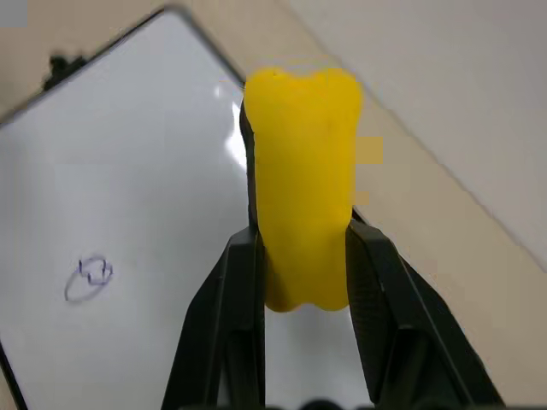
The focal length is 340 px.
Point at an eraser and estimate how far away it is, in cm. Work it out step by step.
Position in the image: (302, 184)
Opposite edges: (303, 75), (303, 304)
Size in pixels = 304 − 75 = 229 px
True size ≈ 6.4 cm
Depth = focal length × true size / size in pixels = 340 × 6.4 / 229 = 9.5 cm
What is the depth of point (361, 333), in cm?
7.9
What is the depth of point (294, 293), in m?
0.09
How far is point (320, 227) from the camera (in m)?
0.09
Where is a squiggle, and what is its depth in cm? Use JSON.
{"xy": [90, 278], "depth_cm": 18.5}
